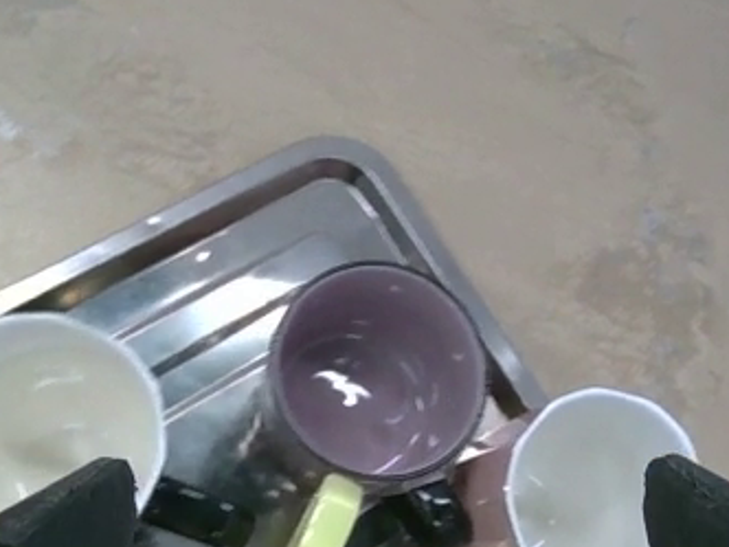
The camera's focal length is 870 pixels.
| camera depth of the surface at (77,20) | 18.3 inches |
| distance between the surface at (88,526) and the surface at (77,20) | 15.4 inches |
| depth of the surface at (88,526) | 4.9 inches |
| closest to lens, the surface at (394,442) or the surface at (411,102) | The surface at (394,442) |
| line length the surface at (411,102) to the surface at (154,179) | 5.7 inches |
